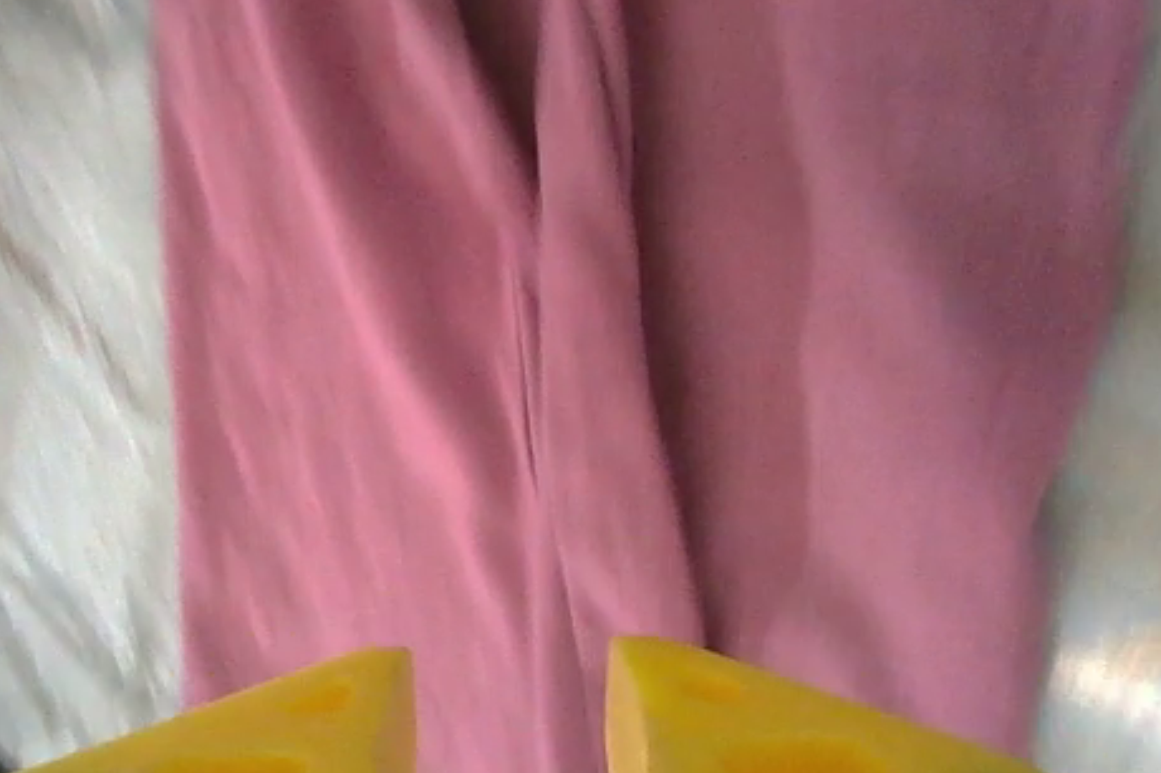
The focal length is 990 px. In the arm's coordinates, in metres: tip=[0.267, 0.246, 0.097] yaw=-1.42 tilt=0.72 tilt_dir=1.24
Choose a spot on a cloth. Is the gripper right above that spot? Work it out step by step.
Cloth: pixel (700, 87)
Where the gripper would land: (817, 483)
Gap right in the picture ≈ -0.019 m
Gap up in the picture ≈ 0.063 m
Picture right, in the arm's axes = (cos(yaw), sin(yaw)) = (cos(-1.42), sin(-1.42)) = (0.150, -0.989)
Picture up, in the arm's axes = (-sin(yaw), cos(yaw)) = (0.989, 0.150)
Move = gap right × picture right + gap up × picture up = -0.019 × (0.150, -0.989) + 0.063 × (0.989, 0.150) = (0.059, 0.028) m
New position = tip + move = (0.267, 0.246) + (0.059, 0.028) = (0.326, 0.274) m
Length of the move = √(0.059² + 0.028²) = 0.065 m
Lined up (within 0.02 m)? 0.065 ≥ 0.02, so no
